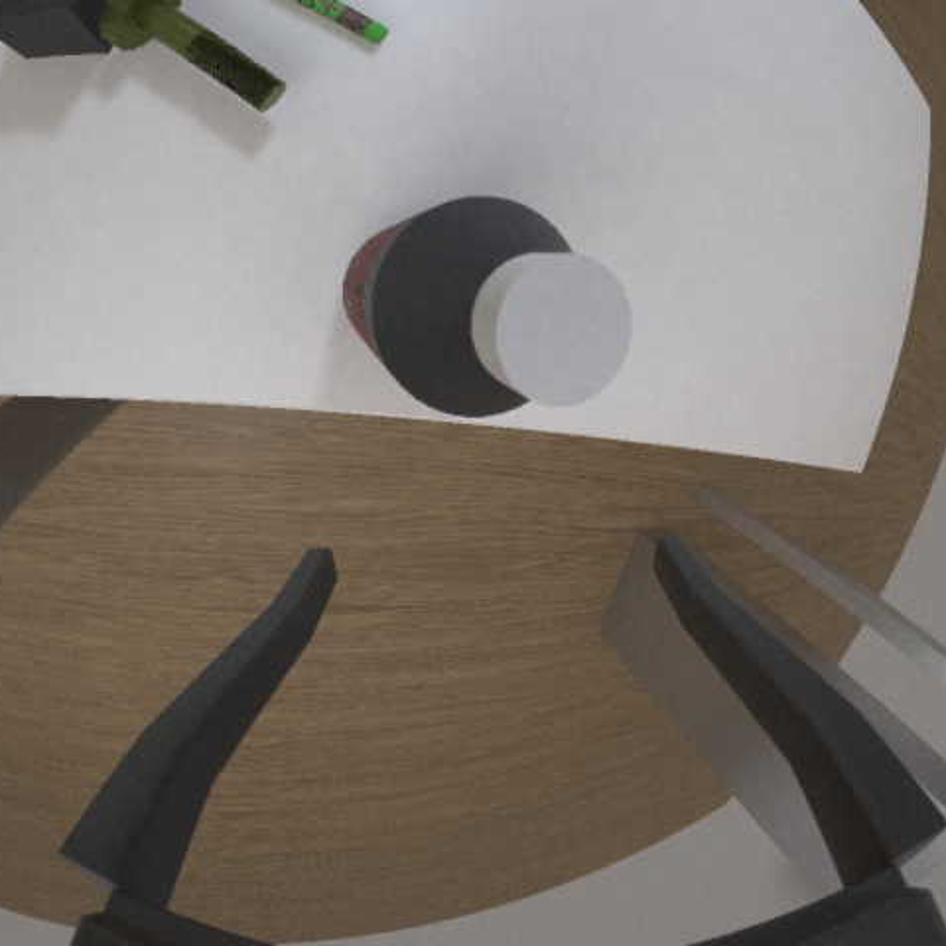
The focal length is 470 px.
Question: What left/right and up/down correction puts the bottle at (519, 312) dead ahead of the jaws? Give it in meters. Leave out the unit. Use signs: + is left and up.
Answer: [-0.003, 0.073]

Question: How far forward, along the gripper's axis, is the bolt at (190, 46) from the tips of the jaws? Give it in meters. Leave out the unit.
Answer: 0.042

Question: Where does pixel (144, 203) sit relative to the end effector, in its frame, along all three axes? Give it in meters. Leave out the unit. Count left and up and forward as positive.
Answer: [0.149, 0.130, 0.060]

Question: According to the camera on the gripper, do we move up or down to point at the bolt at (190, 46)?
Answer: up

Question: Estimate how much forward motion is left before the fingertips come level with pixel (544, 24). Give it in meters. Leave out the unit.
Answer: 0.122

